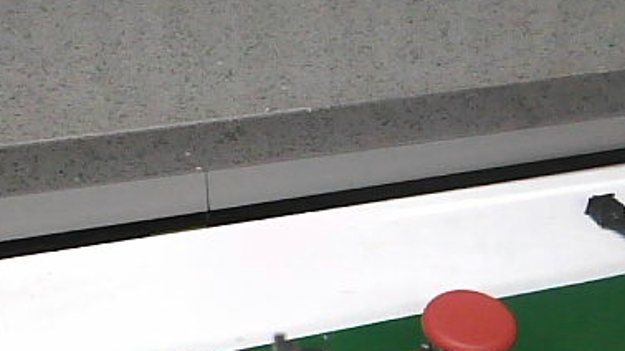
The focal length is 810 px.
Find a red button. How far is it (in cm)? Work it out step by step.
Location: (470, 325)
Edge pixels: (422, 324), (516, 324)
Span in the image = 516 − 422 = 94 px
Physical span ≈ 4.1 cm
Distance from the camera = focal length × physical span / span in the image = 810 × 4.1 / 94 = 35.3 cm
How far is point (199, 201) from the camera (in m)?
0.609
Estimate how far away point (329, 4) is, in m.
0.694
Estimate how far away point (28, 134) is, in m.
0.545
